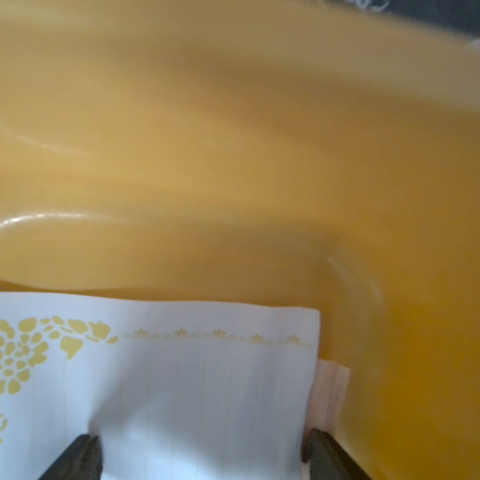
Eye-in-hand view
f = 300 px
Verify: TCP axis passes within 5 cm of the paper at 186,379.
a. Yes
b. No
a
